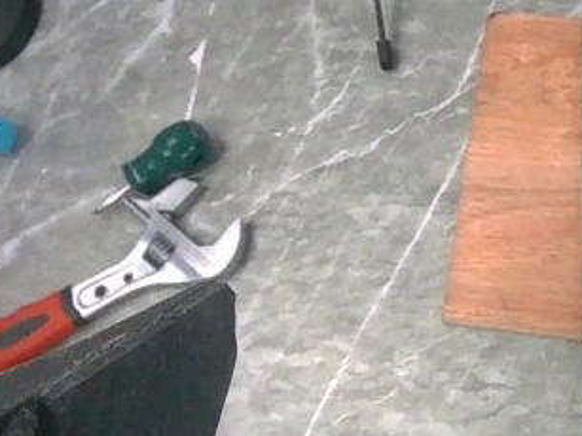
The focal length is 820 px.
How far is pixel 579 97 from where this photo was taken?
0.526 m

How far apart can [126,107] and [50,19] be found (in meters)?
0.102

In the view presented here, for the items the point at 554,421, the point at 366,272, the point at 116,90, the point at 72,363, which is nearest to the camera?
the point at 72,363

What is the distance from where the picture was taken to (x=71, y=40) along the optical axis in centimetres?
67.7

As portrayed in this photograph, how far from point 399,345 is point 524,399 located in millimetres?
88

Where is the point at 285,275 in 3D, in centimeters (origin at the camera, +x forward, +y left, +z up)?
(57.6, 0.1, -3.9)

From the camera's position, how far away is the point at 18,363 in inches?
23.84

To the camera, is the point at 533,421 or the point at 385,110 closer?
the point at 533,421

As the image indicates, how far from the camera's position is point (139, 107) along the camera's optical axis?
0.644 metres

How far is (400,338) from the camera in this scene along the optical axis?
1.769ft

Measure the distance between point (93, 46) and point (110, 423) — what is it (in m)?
0.591

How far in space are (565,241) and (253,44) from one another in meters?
0.275

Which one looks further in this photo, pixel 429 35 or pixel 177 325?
pixel 429 35

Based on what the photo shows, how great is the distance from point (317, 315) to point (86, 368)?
457 mm

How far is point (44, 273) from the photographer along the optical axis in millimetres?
633

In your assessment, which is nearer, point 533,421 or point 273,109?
point 533,421

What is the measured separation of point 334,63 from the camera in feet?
1.979

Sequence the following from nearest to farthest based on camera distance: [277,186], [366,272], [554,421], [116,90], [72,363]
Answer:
[72,363] < [554,421] < [366,272] < [277,186] < [116,90]

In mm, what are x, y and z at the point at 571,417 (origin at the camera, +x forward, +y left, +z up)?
(492, -173, -126)

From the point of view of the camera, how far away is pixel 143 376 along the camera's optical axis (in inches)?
4.76

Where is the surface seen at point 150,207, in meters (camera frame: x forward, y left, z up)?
(0.606, 0.091, 0.008)

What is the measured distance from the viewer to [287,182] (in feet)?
1.942

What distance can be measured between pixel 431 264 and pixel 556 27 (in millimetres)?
186
